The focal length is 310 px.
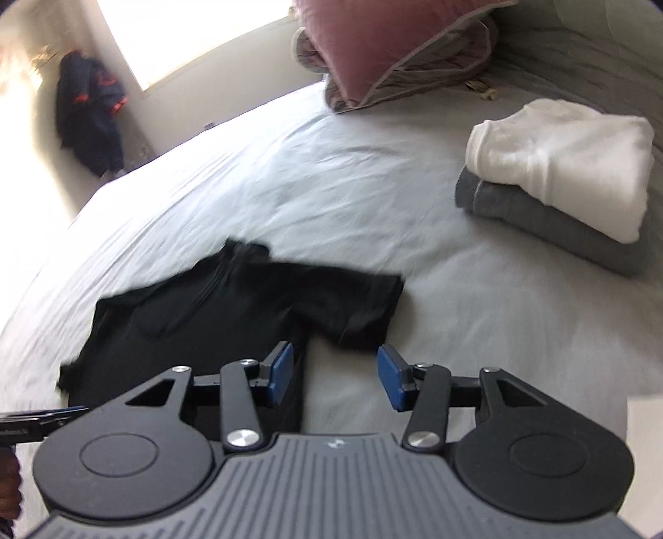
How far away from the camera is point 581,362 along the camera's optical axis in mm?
154

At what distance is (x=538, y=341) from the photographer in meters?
0.181

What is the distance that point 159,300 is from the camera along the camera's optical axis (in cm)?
37.0

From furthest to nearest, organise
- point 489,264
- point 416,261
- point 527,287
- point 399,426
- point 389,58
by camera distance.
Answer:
1. point 389,58
2. point 416,261
3. point 489,264
4. point 527,287
5. point 399,426

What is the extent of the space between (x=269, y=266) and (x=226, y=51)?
236.0 cm

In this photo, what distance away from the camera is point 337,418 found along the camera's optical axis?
7.78 inches

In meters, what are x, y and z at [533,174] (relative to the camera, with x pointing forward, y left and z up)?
(0.194, -0.156, 0.078)

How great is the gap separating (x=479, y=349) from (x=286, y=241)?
24.9 cm

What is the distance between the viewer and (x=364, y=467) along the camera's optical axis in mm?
47

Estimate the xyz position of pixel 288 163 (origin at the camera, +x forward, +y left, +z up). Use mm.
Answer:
(535, 84, 202)

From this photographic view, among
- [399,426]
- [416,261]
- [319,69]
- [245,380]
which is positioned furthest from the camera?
[319,69]

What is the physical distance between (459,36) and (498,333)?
0.683 meters

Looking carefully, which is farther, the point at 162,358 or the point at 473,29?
the point at 473,29

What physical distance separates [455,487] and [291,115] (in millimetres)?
966

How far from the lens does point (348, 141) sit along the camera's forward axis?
0.525m

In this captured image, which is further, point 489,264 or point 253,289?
point 253,289

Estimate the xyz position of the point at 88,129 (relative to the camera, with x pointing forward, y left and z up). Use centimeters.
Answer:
(157.7, 187.3, 110.5)

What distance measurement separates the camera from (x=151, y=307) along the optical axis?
14.36 inches

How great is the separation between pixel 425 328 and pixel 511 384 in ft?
0.500

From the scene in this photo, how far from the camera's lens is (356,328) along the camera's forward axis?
227 millimetres

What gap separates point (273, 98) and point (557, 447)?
2.508m

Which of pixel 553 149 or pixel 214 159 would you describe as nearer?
pixel 553 149

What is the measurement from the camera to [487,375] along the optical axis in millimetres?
81
